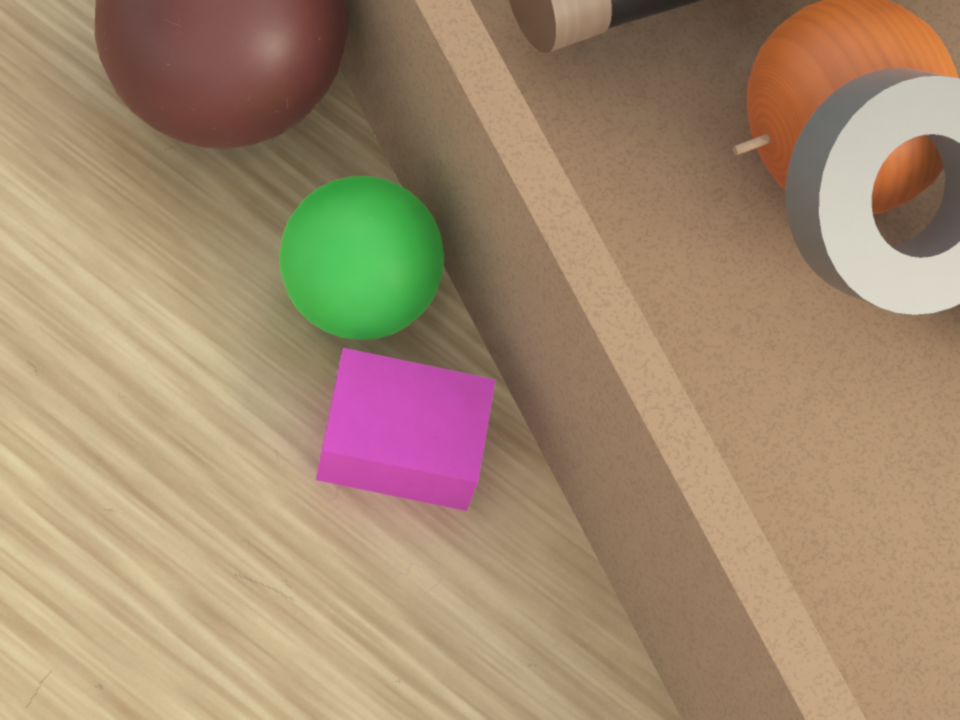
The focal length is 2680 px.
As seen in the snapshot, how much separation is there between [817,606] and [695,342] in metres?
0.080

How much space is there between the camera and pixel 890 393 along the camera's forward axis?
0.726 metres

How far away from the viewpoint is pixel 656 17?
0.766m

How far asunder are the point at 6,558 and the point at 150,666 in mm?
46

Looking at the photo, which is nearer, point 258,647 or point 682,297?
point 258,647

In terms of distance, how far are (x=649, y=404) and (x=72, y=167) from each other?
18.5 centimetres

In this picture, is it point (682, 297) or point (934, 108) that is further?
point (682, 297)

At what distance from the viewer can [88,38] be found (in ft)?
2.423

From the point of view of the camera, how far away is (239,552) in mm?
682

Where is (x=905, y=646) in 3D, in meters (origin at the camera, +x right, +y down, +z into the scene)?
(0.110, 0.074, 0.695)

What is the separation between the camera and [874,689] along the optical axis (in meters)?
0.689

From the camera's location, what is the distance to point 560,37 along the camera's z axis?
0.719 m

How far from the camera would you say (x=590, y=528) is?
693 mm

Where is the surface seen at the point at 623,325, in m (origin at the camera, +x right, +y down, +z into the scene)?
(0.034, -0.008, 0.641)

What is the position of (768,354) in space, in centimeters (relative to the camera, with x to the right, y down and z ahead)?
(7.8, -0.1, 72.5)

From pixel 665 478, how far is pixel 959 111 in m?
0.131

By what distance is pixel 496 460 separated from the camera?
0.703 meters

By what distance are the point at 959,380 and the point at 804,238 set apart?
0.073 m

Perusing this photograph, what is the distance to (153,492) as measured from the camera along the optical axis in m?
0.686
